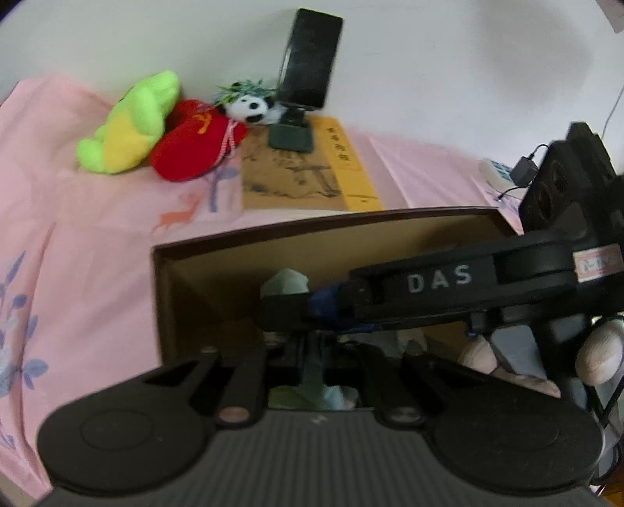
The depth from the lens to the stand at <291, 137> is 41.1 centimeters.
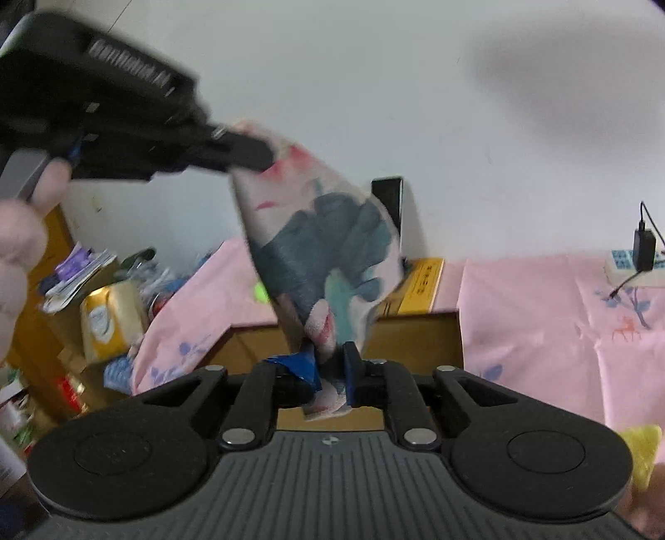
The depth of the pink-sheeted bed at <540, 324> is 34.7 centimeters.
